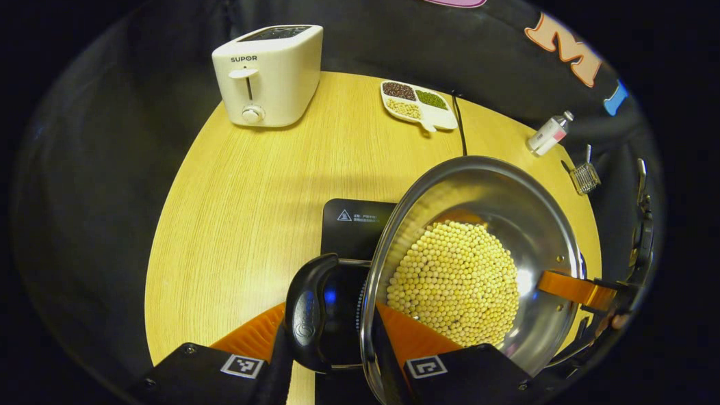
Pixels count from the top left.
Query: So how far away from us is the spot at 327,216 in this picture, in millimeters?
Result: 204 millimeters
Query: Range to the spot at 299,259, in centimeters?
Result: 22.5 centimeters
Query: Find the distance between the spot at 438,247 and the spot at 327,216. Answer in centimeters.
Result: 11.3 centimeters
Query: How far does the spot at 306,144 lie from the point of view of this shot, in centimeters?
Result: 30.2 centimeters
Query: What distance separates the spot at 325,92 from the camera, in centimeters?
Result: 37.9 centimeters
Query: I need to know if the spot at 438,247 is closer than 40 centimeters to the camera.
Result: yep
